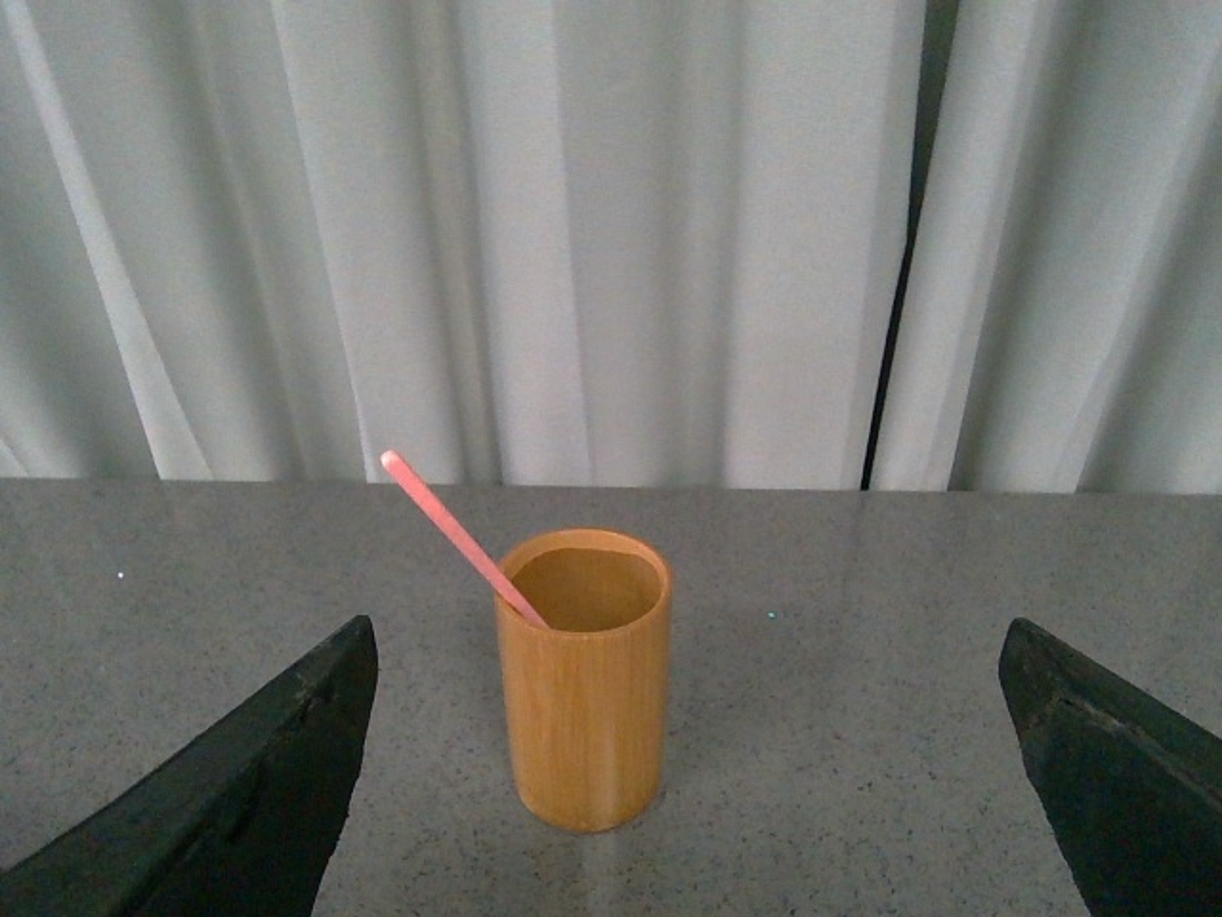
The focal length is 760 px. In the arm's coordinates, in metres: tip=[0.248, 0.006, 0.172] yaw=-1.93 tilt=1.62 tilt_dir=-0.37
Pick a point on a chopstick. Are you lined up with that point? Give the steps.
Chopstick: at (459, 533)
Spot straight below the gripper: below the picture
Gap right in the picture ~ -0.071 m
Gap up in the picture ~ 0.177 m
Picture right, in the arm's axes = (cos(yaw), sin(yaw)) = (cos(-1.93), sin(-1.93)) = (-0.352, -0.936)
Picture up, in the arm's axes = (-sin(yaw), cos(yaw)) = (0.936, -0.352)
Move = gap right * picture right + gap up * picture up = -0.071 * (-0.352, -0.936) + 0.177 * (0.936, -0.352) = (0.191, 0.004) m
New position = tip + move = (0.248, 0.006) + (0.191, 0.004) = (0.439, 0.010) m
Length of the move = sqrt(0.191**2 + 0.004**2) = 0.191 m
Lined up (within 0.02 m)? 0.191 >= 0.02, so no
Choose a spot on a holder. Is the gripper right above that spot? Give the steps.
Holder: at (583, 684)
Spot straight below the gripper: below the picture
Gap right in the picture ~ -0.025 m
Gap up in the picture ~ 0.165 m
Picture right, in the arm's axes = (cos(yaw), sin(yaw)) = (cos(-1.93), sin(-1.93)) = (-0.352, -0.936)
Picture up, in the arm's axes = (-sin(yaw), cos(yaw)) = (0.936, -0.352)
Move = gap right * picture right + gap up * picture up = -0.025 * (-0.352, -0.936) + 0.165 * (0.936, -0.352) = (0.163, -0.035) m
New position = tip + move = (0.248, 0.006) + (0.163, -0.035) = (0.411, -0.029) m
Length of the move = sqrt(0.163**2 + (-0.035)**2) = 0.167 m
Lined up (within 0.02 m)? 0.167 >= 0.02, so no
